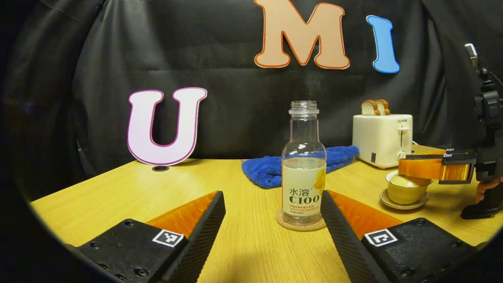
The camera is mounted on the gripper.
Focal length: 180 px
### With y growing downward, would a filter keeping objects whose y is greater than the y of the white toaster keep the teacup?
yes

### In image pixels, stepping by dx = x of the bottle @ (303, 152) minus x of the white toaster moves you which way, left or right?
left

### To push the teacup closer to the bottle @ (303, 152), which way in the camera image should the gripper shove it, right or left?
left

